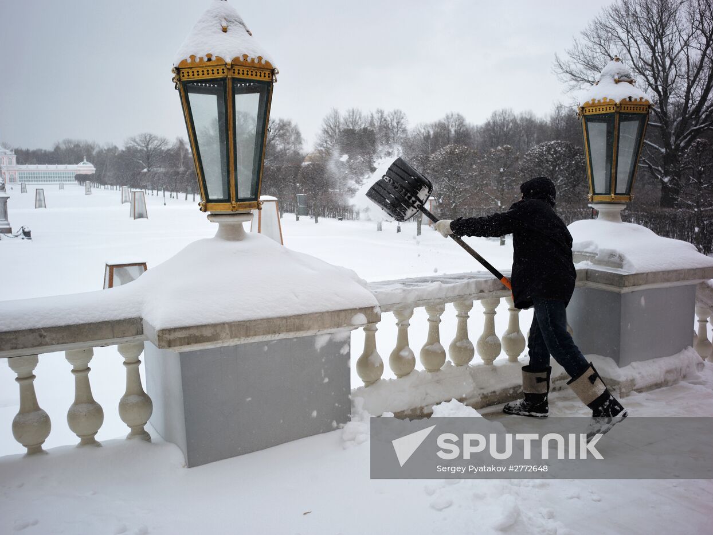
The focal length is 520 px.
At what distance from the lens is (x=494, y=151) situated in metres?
23.0

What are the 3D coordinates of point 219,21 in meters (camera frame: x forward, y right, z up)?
(2.79, -0.74, 1.32)

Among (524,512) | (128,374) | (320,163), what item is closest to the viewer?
(524,512)

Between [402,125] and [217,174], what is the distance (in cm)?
3756

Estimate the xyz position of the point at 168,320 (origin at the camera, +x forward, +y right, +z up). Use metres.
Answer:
(2.35, -0.86, -0.24)

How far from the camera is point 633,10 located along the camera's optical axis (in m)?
23.0

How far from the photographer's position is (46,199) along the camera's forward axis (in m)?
31.9

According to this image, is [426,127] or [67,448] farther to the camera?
[426,127]

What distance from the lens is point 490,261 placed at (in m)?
14.7

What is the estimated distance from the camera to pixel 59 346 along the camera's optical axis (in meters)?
2.45

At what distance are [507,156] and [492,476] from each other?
21.7 m

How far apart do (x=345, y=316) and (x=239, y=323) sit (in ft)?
1.93

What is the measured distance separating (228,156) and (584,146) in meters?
3.62

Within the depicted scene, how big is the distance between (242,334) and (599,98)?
3.96 m

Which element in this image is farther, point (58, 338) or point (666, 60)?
point (666, 60)

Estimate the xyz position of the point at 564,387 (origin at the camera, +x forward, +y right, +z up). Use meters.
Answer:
(4.34, 1.71, -0.99)

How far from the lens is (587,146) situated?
4.96 metres

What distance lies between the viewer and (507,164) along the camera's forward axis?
22681mm

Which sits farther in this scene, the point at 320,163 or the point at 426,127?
the point at 426,127

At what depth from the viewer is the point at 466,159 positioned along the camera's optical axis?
2246cm

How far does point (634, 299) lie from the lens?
14.0 feet

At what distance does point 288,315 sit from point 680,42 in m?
26.5

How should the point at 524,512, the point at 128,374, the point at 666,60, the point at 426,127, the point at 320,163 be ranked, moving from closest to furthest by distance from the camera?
the point at 524,512
the point at 128,374
the point at 666,60
the point at 320,163
the point at 426,127
